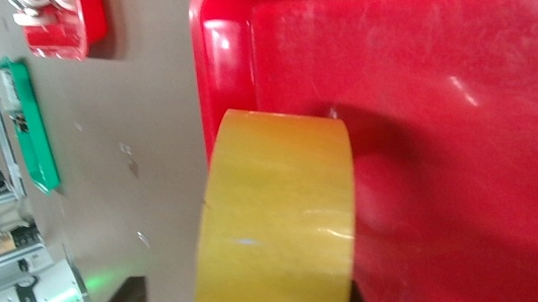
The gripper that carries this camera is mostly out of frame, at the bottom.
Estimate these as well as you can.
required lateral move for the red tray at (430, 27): Right
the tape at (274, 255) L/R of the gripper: Right
